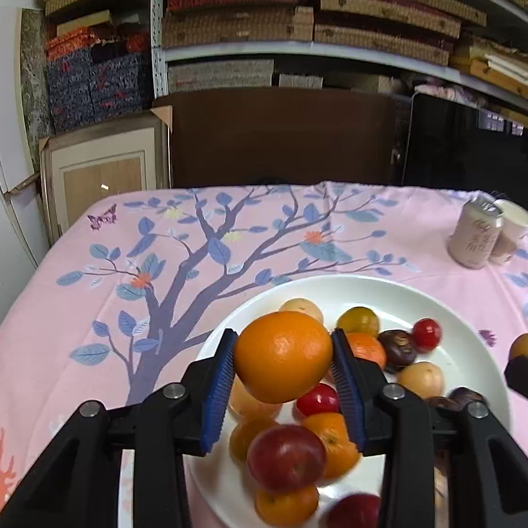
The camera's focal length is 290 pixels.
Input: Looking at the gripper camera image, is the orange at pixel (282, 352) wider than 17 millimeters?
A) Yes
B) No
Output: A
Input: hey, in this photo is the red apple at pixel (285, 460) on the left or right side of the white plate at pixel (464, 360)?
A) right
B) left
Output: B
Input: Left or right: which way does the red tomato at pixel (425, 333) travel to reach the red apple at pixel (285, 460) in this shot?
A) right
B) left
Output: B
Input: Consider the orange at pixel (282, 352). Is the white plate at pixel (464, 360) to its right or its left in the image?
A) right
B) left
Output: A
